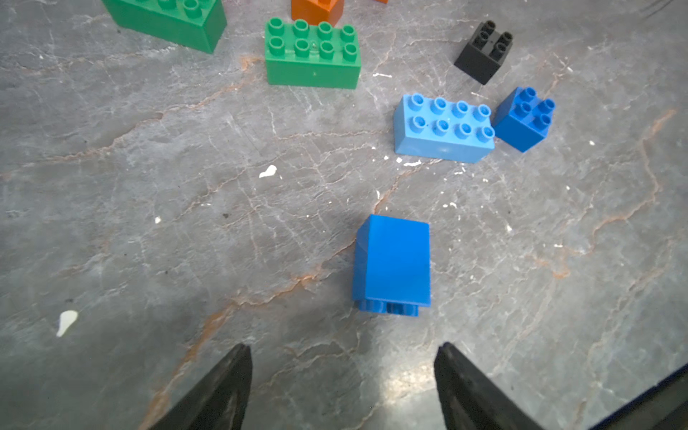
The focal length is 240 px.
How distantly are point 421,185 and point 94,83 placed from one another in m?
0.215

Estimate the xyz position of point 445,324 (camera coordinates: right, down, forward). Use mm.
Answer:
(61, 59, 141)

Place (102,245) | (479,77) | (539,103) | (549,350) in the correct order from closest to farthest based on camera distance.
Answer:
(102,245), (549,350), (539,103), (479,77)

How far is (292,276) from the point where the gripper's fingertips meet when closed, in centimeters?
5.1

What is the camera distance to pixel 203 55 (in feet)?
0.547

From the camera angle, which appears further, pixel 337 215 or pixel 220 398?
pixel 337 215

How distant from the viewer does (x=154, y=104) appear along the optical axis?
0.150 metres

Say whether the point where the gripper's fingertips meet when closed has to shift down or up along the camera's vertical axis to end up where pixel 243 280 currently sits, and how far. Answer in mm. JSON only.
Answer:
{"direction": "up", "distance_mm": 19}

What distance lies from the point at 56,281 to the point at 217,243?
0.073 meters

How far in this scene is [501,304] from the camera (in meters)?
0.151

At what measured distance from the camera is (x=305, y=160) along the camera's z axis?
157mm

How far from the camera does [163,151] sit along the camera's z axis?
0.143m

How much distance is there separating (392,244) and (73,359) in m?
0.154

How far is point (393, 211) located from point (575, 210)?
14.7 cm

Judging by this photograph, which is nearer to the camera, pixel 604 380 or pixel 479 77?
pixel 604 380

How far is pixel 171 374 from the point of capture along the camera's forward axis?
0.370 ft

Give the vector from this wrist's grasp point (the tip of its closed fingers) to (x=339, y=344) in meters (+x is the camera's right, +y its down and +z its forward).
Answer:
(-0.001, 0.013, 0.033)

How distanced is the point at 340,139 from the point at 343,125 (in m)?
0.011

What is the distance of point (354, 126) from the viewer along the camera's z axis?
171mm

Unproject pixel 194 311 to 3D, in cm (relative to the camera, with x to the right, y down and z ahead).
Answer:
(-7.4, 4.5, 12.2)

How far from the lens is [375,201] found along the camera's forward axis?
157 mm

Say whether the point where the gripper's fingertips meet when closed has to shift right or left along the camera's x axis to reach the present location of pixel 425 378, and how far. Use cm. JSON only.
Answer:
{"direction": "right", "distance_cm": 4.6}

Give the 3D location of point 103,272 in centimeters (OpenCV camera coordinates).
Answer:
(-11.9, 2.6, 12.0)

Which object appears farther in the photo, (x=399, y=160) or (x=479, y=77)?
(x=479, y=77)

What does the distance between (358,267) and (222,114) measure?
0.126 meters

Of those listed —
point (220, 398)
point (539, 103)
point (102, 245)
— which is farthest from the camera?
point (539, 103)

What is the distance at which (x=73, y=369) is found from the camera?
4.23 inches
